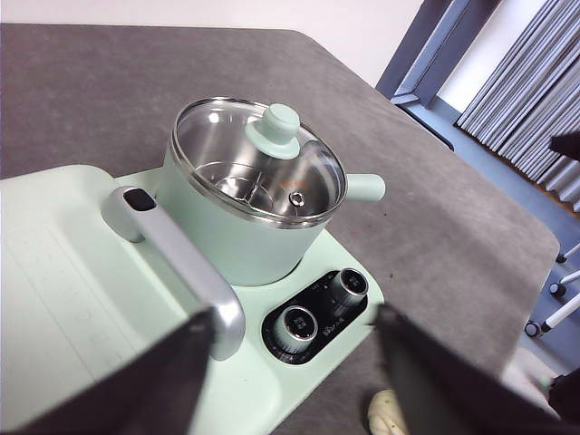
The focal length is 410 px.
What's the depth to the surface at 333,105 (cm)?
84 centimetres
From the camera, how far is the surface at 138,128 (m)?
0.54 metres
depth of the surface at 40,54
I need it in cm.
56 centimetres
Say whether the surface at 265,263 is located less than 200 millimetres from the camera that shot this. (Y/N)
N
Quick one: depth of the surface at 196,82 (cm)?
68 centimetres
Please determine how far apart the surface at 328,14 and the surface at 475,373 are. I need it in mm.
1148 millimetres
